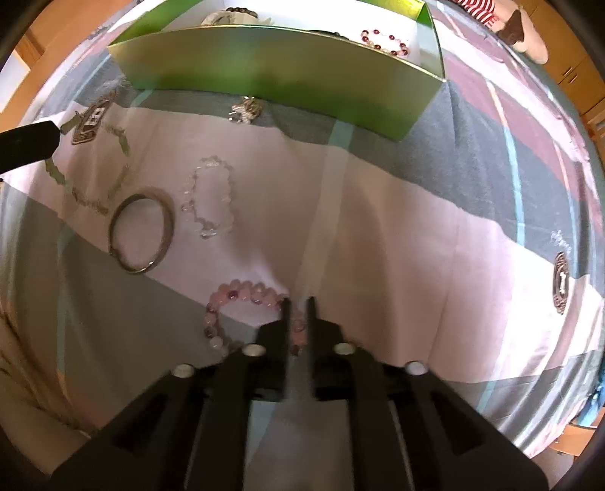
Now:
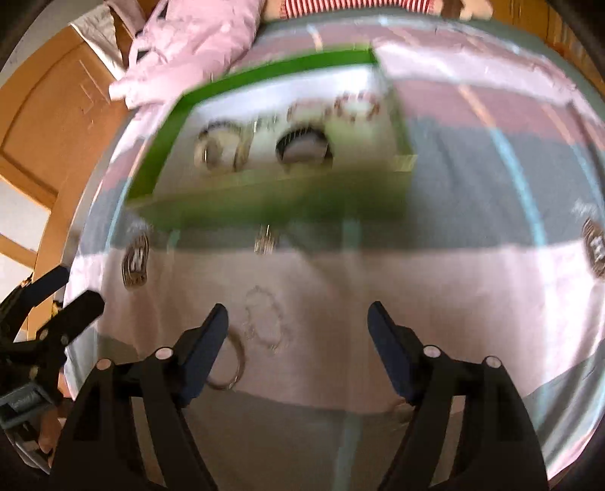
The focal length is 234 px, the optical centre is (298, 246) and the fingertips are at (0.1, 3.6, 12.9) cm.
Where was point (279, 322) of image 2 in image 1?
[227, 202]
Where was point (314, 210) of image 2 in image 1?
[310, 100]
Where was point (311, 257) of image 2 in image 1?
[291, 140]
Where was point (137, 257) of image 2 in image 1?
[96, 113]
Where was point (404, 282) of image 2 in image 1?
[384, 200]
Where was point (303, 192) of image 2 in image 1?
[308, 72]
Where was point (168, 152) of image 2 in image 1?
[176, 17]
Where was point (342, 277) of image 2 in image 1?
[319, 170]
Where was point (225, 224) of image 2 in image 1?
[206, 90]
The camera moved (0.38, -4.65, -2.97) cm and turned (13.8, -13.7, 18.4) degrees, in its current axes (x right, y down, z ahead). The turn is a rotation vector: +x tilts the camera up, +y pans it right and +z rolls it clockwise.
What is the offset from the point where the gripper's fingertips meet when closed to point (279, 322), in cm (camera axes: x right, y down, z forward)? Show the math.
Same point in image 1: (227, 202)
Lens distortion: too large to triangulate
Depth by eye ~ 18.3 cm
Right of the camera ~ -1.6 cm
Down from the camera ~ 6.2 cm
From the fingertips = (right, down, depth) - fingertips = (-1.6, 6.2, 18.3) - (0.1, 3.6, 12.9) = (-1.7, 2.6, 5.4) cm
Would the fingertips close on that exact spot? no
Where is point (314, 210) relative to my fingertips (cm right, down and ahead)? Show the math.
Same point in image 1: (310, 100)
Lens distortion: too large to triangulate
Depth by eye ~ 18.5 cm
Right of the camera = (x - centre x) * depth / focal length = (314 - 298) * 18.5 / 234 = 1.3 cm
Down from the camera = (y - centre y) * depth / focal length = (210 - 246) * 18.5 / 234 = -2.8 cm
From the fingertips = (right, down, depth) - fingertips = (1.3, -2.8, 18.5) - (0.1, 3.6, 12.9) = (1.2, -6.4, 5.6) cm
Would the fingertips close on that exact spot? no
